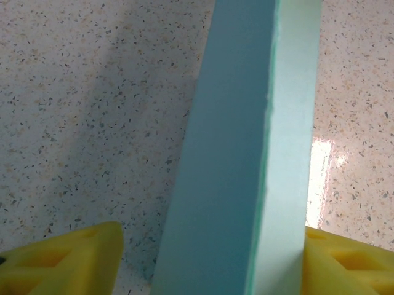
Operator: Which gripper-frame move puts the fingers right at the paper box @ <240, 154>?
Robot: 0.012 m to the right, 0.037 m up and 0.002 m back to reach the paper box @ <240, 154>.
